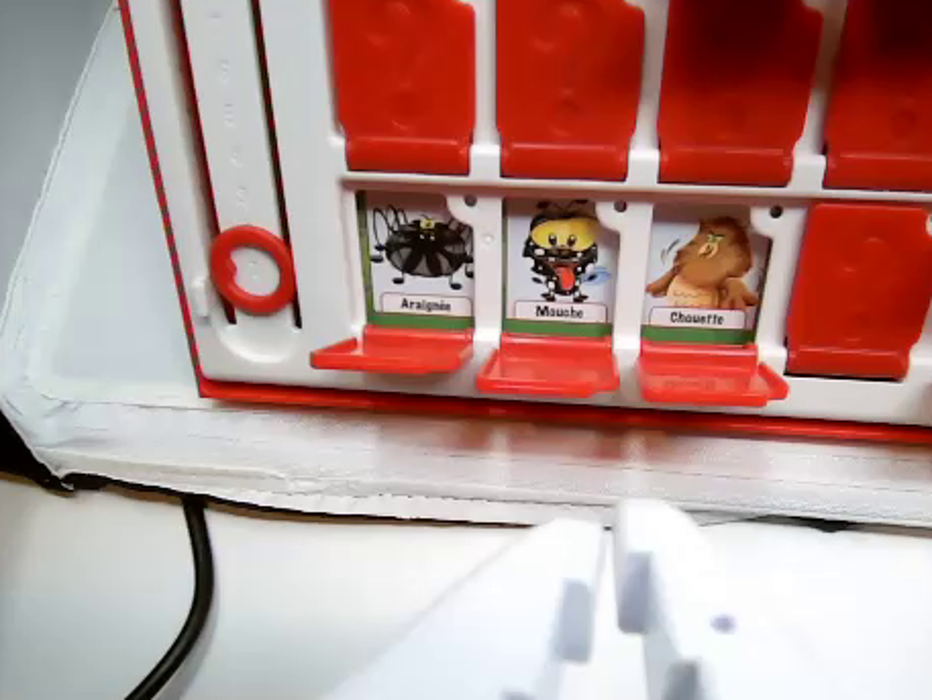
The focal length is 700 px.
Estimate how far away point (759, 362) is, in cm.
15.3
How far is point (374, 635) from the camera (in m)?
0.176
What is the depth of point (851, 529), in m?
0.179
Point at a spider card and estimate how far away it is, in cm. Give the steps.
Position in the image: (419, 276)
Edges: (361, 261), (472, 261)
Apparent size = 472 - 361 = 111 px
Physical size ~ 2.6 cm
Depth = focal length * physical size / apparent size = 700 * 2.6 / 111 = 16.4 cm
